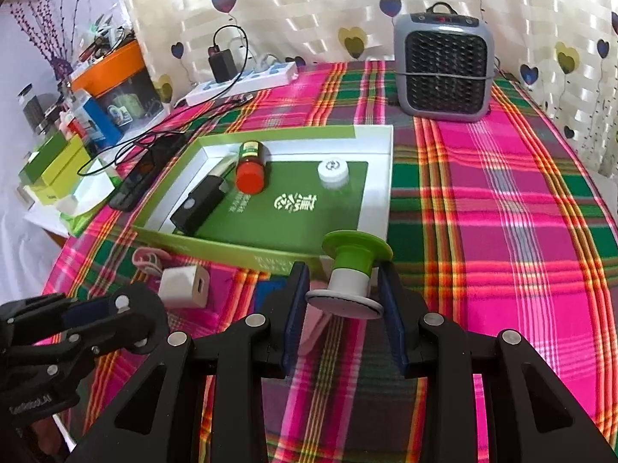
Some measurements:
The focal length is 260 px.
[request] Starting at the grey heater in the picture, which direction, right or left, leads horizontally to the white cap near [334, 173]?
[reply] left
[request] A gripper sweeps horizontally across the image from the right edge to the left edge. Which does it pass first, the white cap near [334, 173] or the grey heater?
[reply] the grey heater
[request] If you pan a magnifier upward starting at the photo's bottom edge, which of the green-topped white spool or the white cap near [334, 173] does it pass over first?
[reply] the green-topped white spool
